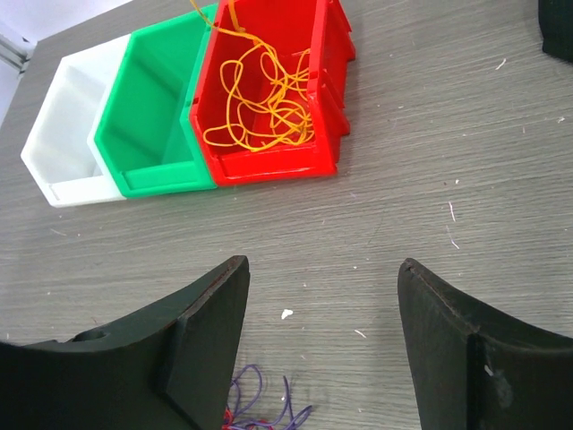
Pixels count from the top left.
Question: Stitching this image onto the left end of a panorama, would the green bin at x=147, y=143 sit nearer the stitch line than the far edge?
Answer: No.

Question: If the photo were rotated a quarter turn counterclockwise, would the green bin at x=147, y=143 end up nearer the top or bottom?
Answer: Bottom.

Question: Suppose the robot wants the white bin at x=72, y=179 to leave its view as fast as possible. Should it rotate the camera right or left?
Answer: Right.

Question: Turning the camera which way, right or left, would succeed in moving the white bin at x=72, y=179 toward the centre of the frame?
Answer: Left.

